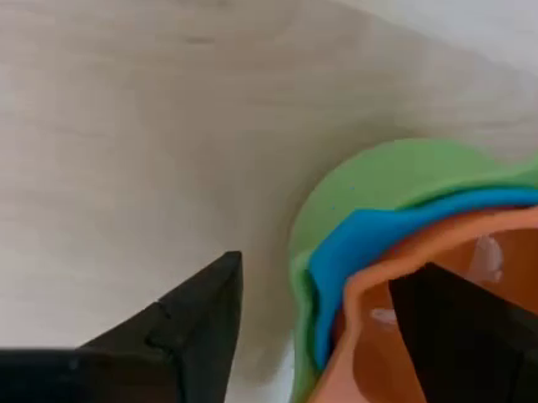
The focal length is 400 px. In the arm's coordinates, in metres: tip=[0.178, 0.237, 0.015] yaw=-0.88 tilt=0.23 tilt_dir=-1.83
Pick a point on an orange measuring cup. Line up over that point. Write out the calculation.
Orange measuring cup: at (537, 277)
Going straight down, the gripper lands at: (316, 266)
Offset right in the picture ≈ 0.055 m
Offset up in the picture ≈ 0.002 m
Picture right, in the arm's axes = (cos(yaw), sin(yaw)) = (cos(-0.88), sin(-0.88)) = (0.637, -0.771)
Picture up, in the arm's axes = (-sin(yaw), cos(yaw)) = (0.771, 0.637)
Move = offset right · picture right + offset up · picture up = 0.055 · (0.637, -0.771) + 0.002 · (0.771, 0.637) = (0.037, -0.041) m
Goal = tip + move = (0.178, 0.237) + (0.037, -0.041) = (0.215, 0.196) m
Distance to move = √(0.037² + (-0.041)²) = 0.055 m
Lined up to begin with (within 0.02 m)? 0.055 ≥ 0.02, so no
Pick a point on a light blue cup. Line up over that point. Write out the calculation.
Light blue cup: at (372, 230)
Going straight down, the gripper lands at: (316, 266)
Offset right in the picture ≈ 0.005 m
Offset up in the picture ≈ 0.027 m
Picture right, in the arm's axes = (cos(yaw), sin(yaw)) = (cos(-0.88), sin(-0.88)) = (0.637, -0.771)
Picture up, in the arm's axes = (-sin(yaw), cos(yaw)) = (0.771, 0.637)
Move = offset right · picture right + offset up · picture up = 0.005 · (0.637, -0.771) + 0.027 · (0.771, 0.637) = (0.024, 0.013) m
Goal = tip + move = (0.178, 0.237) + (0.024, 0.013) = (0.202, 0.250) m
Distance to move = √(0.024² + 0.013²) = 0.027 m
Lined up to begin with (within 0.02 m)? 0.027 ≥ 0.02, so no
